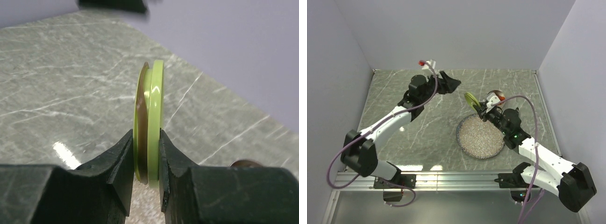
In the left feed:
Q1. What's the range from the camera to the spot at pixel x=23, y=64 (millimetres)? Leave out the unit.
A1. 490

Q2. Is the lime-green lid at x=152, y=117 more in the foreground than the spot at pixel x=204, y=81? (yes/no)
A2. yes

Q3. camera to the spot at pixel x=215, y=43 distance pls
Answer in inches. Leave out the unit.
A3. 21.6

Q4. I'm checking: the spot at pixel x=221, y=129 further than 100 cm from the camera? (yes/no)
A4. no

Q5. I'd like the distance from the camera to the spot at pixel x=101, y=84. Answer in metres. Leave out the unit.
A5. 0.497

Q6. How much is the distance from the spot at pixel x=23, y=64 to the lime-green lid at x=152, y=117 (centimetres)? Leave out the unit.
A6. 52.3

